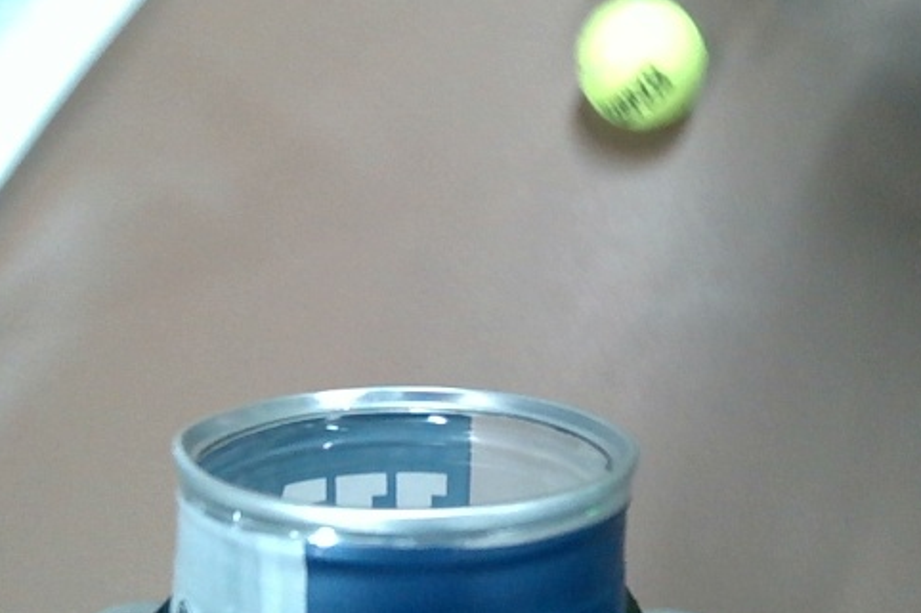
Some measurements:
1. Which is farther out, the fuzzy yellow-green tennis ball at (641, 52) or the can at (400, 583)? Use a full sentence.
Depth comparison of the fuzzy yellow-green tennis ball at (641, 52) and the can at (400, 583): the farther is the fuzzy yellow-green tennis ball.
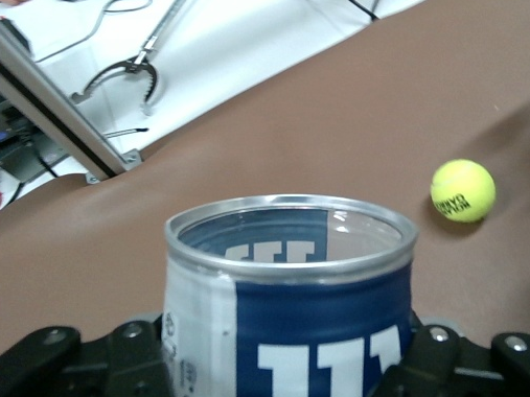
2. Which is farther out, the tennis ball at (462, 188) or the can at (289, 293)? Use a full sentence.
Depth comparison of the tennis ball at (462, 188) and the can at (289, 293): the farther is the tennis ball.
